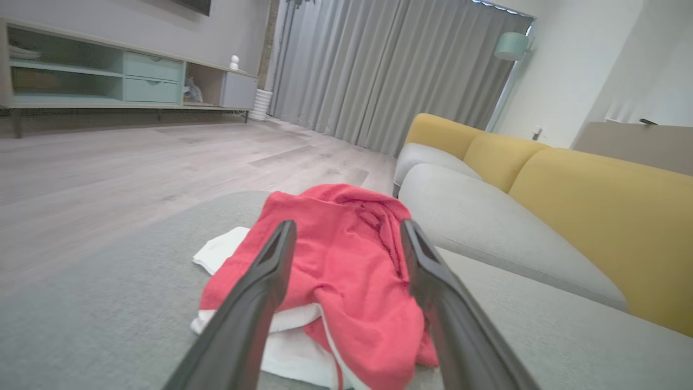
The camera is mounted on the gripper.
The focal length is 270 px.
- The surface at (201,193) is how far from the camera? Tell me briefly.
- The camera is 1178 millimeters from the surface at (201,193).
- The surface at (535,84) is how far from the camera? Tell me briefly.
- The camera is 2369 millimeters from the surface at (535,84).
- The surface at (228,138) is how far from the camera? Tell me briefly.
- The camera is 2074 millimeters from the surface at (228,138).
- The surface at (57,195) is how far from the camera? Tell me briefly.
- The camera is 867 millimeters from the surface at (57,195).
